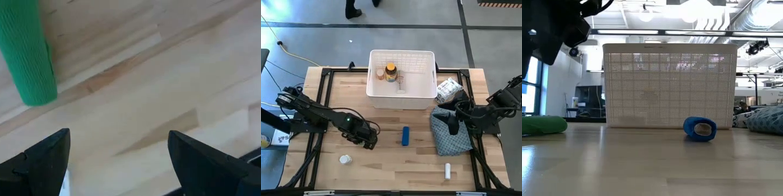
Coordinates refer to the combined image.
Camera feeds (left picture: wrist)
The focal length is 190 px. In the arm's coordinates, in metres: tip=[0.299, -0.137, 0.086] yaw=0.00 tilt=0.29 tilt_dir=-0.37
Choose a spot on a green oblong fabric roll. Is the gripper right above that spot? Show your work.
Green oblong fabric roll: at (22, 52)
Where the gripper would land: (91, 87)
Error right in the image ≈ -0.054 m
Error up in the image ≈ 0.040 m
Image right, in the arm's axes = (cos(yaw), sin(yaw)) = (cos(0.00), sin(0.00)) = (1.000, 0.000)
Image up, in the arm's axes = (-sin(yaw), cos(yaw)) = (0.000, 1.000)
Move = error right × image right + error up × image up = -0.054 × (1.000, 0.000) + 0.040 × (0.000, 1.000) = (-0.054, 0.040) m
Target = tip + move = (0.299, -0.137) + (-0.054, 0.040) = (0.245, -0.097) m
Distance to move = √((-0.054)² + 0.040²) = 0.067 m
Lined up (within 0.02 m)? 0.067 ≥ 0.02, so no
